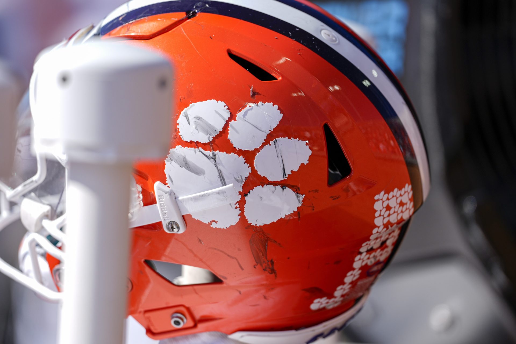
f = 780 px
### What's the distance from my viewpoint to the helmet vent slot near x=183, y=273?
about 23.3 inches

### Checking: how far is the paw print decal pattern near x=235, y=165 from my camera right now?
about 20.2 inches

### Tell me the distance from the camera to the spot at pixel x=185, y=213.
about 20.6 inches

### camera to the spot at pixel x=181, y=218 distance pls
about 20.6 inches

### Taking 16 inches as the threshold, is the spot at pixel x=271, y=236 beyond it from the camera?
yep

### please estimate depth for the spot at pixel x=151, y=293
about 22.3 inches

